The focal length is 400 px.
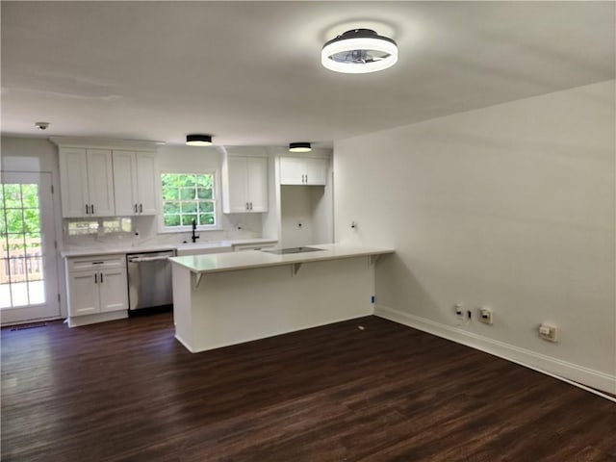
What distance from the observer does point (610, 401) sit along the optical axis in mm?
2717

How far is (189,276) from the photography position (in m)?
3.74

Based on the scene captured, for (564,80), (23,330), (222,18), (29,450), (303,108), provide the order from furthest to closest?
(23,330) > (303,108) > (564,80) > (29,450) > (222,18)

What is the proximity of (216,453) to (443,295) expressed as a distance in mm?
2723

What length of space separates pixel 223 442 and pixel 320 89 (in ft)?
7.83

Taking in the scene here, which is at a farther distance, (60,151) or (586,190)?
(60,151)

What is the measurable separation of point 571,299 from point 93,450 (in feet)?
11.2

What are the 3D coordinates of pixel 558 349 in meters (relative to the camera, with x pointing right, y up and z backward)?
(1.99, -0.94, -3.15)

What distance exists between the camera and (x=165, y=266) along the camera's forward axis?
5.30 meters

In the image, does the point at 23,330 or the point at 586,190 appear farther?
the point at 23,330

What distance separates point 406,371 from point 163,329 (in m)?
2.76

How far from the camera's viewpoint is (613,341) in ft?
9.34

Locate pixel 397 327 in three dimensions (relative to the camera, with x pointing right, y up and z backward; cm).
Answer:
(101, -108, -444)

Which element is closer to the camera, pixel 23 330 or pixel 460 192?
pixel 460 192

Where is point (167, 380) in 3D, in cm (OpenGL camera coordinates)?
(-112, -120, -318)

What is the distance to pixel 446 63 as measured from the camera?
2318 millimetres

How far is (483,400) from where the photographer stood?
2.76 meters

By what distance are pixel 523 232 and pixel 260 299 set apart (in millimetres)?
2539

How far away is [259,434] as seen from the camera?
2418mm

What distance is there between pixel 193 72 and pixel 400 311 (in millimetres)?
3401

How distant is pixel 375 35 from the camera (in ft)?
6.02

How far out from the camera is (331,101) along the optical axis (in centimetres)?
321

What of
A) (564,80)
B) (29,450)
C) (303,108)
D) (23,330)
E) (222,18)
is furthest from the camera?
(23,330)
